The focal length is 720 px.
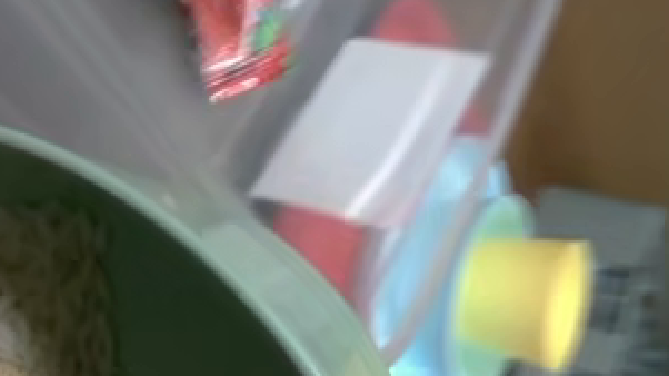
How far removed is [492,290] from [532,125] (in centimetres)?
22.4

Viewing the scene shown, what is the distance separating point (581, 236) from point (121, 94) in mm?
434

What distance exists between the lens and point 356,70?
281 mm

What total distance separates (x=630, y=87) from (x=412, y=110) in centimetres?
46.6

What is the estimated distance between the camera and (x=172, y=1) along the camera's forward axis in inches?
10.01

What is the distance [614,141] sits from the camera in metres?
0.708

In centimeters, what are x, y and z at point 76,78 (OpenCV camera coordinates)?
(-7.5, -3.1, 22.9)

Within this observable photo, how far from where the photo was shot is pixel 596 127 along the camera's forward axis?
704mm

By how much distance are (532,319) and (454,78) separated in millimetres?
161

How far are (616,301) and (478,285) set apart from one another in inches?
8.01

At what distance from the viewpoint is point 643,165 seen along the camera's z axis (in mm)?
718

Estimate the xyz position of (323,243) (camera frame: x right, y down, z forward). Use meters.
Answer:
(-0.003, 0.018, 0.233)

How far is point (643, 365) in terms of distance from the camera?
0.820m

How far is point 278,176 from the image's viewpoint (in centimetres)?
26.0

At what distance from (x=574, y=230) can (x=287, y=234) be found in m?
0.402

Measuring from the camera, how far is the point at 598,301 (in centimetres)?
53.9

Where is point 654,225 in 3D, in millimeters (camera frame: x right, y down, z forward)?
(257, 30, 555)

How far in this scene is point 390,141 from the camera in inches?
9.87
